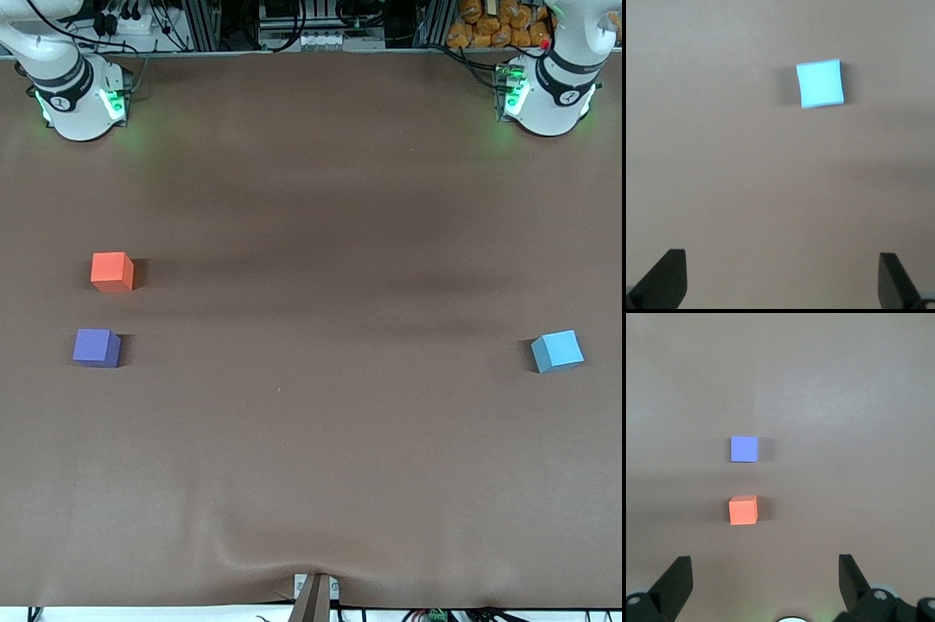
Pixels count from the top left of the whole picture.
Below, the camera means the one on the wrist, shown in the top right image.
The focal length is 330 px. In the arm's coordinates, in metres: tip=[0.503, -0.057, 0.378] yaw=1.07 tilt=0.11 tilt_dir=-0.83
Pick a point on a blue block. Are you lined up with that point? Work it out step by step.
Blue block: pixel (819, 83)
Going straight down, the gripper lands at: (805, 140)
Error right in the image ≈ 0.024 m
Error up in the image ≈ 0.092 m
Image right, in the arm's axes = (cos(yaw), sin(yaw)) = (cos(1.07), sin(1.07)) = (0.480, 0.877)
Image up, in the arm's axes = (-sin(yaw), cos(yaw)) = (-0.877, 0.480)
Move = error right · image right + error up · image up = 0.024 · (0.480, 0.877) + 0.092 · (-0.877, 0.480) = (-0.069, 0.065) m
Goal = tip + move = (0.503, -0.057) + (-0.069, 0.065) = (0.434, 0.008) m
Distance to move = √((-0.069)² + 0.065²) = 0.095 m
Lined up (within 0.02 m)? 0.095 ≥ 0.02, so no
